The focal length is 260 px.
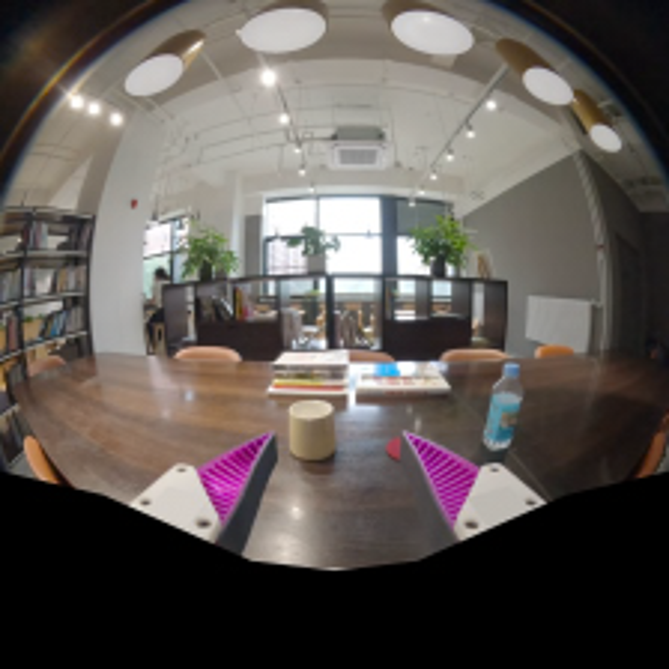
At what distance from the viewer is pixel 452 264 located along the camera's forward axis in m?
1.997

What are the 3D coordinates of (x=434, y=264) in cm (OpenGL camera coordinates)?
(81.3, 56.9, -198.4)

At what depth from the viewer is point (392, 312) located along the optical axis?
6.240 feet

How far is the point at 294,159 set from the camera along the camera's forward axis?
5.100m

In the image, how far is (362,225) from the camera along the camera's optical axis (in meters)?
6.430

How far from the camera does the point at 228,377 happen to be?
0.898 m

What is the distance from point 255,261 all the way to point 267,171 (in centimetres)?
247.2

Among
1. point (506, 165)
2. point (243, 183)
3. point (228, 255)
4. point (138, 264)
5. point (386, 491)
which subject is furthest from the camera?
point (243, 183)

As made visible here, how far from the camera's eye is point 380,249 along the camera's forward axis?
6497mm

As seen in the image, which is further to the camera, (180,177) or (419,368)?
(180,177)

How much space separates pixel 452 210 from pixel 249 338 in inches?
264.22

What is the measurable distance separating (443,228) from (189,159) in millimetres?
5325

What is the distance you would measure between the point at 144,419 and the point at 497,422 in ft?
2.650

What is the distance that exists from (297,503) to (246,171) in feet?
23.455

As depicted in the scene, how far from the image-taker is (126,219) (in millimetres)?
2171

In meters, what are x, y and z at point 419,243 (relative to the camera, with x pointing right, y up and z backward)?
(0.697, 0.746, -1.995)

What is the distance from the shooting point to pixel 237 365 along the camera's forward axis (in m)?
1.060

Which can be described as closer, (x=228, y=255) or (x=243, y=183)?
(x=228, y=255)

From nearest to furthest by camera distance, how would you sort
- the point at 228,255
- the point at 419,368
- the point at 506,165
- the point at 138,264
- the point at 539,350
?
the point at 419,368 < the point at 539,350 < the point at 228,255 < the point at 138,264 < the point at 506,165

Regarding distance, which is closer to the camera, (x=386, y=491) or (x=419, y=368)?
(x=386, y=491)

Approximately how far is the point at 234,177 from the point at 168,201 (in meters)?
2.203

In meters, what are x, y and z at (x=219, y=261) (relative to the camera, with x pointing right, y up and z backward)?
(-1.011, 0.633, -2.067)

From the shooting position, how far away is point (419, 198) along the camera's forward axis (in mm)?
6179
